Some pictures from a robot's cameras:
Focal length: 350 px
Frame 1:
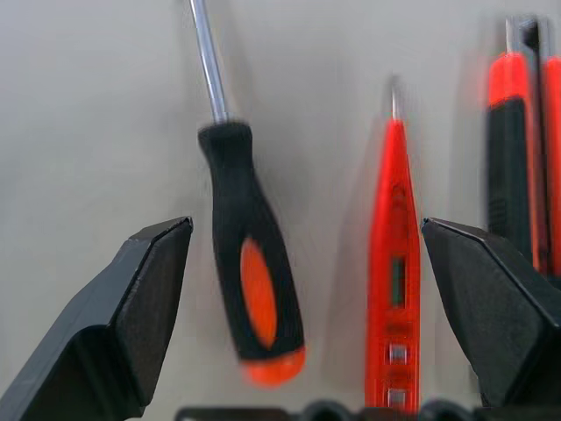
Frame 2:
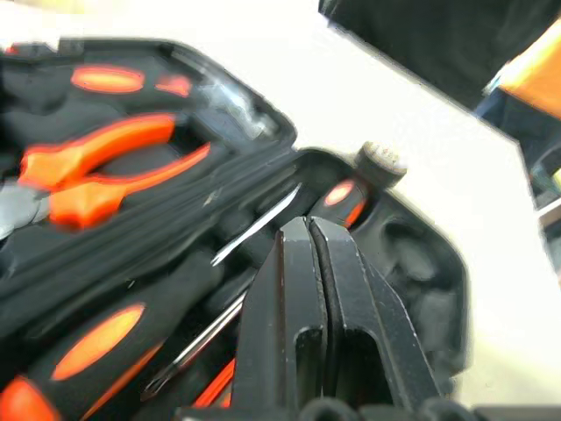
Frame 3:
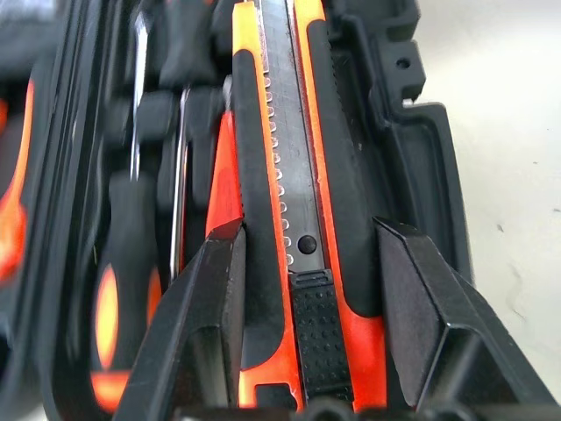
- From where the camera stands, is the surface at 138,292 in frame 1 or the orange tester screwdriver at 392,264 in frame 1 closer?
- the surface at 138,292 in frame 1
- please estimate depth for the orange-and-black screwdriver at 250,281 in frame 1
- 3.9 in
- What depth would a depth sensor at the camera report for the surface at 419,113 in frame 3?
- 4.6 in
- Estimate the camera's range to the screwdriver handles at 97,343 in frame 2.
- 4.1 in
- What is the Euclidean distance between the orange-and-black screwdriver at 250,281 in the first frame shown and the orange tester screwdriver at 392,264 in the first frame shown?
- 1.9 in
